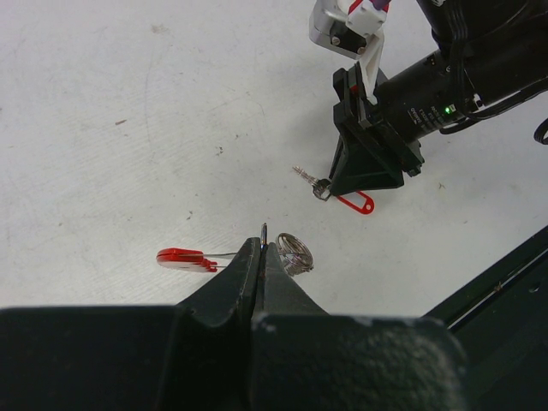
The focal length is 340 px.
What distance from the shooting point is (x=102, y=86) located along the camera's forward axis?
0.374 m

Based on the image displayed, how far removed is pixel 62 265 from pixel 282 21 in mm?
381

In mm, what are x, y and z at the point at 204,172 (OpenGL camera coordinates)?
(-74, 40, -365)

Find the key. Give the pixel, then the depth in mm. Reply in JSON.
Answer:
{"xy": [310, 180], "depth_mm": 379}

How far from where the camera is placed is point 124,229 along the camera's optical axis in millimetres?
340

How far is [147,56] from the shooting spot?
0.391 m

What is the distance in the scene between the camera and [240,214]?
1.177 feet

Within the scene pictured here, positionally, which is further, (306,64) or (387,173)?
(306,64)

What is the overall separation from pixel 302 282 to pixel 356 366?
1.073ft

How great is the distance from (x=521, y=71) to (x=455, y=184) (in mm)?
210

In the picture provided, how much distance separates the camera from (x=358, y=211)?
378mm

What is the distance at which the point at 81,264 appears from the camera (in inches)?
12.83

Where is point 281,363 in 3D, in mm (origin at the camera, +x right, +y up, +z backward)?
(1, -14, -30)

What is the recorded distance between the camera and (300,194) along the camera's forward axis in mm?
374

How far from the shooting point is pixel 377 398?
0.094 feet

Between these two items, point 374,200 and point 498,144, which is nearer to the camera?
point 374,200

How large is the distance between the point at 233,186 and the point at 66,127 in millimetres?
190

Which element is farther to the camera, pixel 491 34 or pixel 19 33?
pixel 19 33
